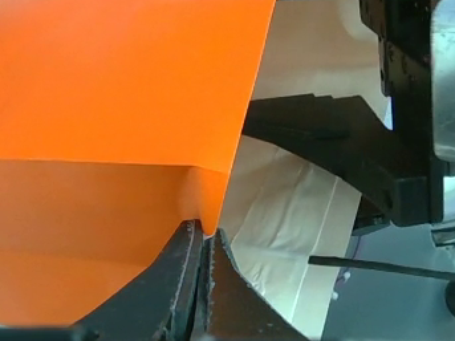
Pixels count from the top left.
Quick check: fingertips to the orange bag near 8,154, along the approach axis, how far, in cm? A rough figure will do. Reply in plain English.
Measured along the approach axis, the fingertips are short of the orange bag near 8,154 by 4 cm.

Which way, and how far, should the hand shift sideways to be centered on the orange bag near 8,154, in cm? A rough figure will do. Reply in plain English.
The off-center distance of the orange bag near 8,154 from the gripper centerline is 7 cm to the left.

